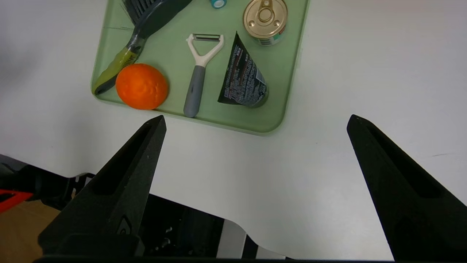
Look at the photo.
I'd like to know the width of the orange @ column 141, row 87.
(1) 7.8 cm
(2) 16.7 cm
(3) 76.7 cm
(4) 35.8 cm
(1)

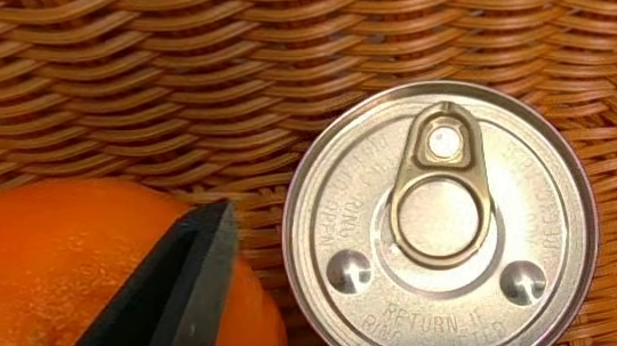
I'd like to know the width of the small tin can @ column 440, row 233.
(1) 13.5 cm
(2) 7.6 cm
(2)

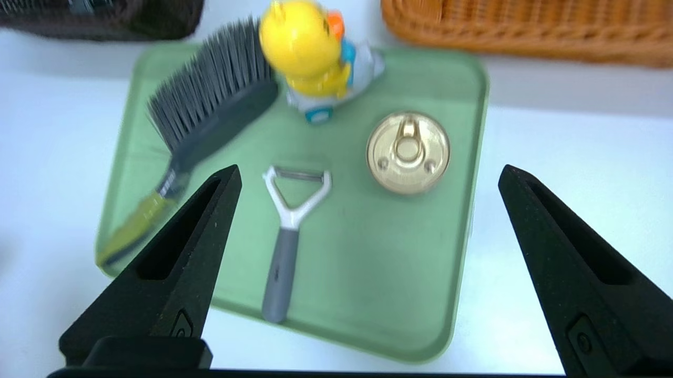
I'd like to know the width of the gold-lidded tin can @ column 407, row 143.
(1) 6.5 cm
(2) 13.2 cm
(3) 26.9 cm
(1)

